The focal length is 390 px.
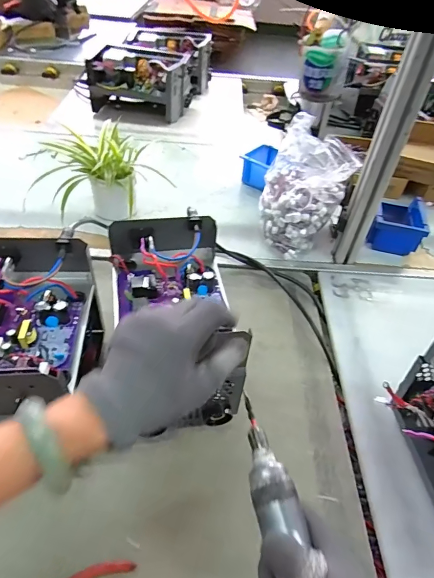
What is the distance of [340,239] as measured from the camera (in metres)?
0.766

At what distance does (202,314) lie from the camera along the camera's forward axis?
0.304 metres

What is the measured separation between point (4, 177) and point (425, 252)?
103.6 centimetres

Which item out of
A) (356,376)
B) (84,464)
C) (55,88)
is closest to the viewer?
(84,464)

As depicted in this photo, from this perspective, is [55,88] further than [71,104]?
Yes

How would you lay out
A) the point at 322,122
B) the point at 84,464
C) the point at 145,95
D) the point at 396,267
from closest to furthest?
1. the point at 84,464
2. the point at 396,267
3. the point at 322,122
4. the point at 145,95

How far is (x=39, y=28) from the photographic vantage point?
5.623ft

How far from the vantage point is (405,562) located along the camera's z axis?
438 mm

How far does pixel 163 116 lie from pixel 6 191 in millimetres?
513

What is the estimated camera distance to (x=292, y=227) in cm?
73.8

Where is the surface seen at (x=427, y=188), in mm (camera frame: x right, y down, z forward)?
(510, -243, 941)

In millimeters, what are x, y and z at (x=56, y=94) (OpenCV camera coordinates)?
(-618, -750, 1504)

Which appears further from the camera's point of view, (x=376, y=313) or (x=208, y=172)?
(x=208, y=172)

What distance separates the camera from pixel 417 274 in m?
0.791

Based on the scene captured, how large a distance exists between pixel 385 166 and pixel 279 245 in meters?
0.241

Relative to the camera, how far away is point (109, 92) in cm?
121.4

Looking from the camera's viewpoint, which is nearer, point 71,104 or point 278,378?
point 278,378

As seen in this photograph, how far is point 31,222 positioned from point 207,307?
0.648m

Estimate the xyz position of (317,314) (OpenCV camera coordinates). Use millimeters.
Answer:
(179, 45, 690)

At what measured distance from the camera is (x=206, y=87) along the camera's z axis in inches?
56.44

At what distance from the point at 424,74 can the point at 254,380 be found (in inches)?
19.65

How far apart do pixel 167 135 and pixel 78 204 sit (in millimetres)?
420

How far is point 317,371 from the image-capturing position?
609 millimetres
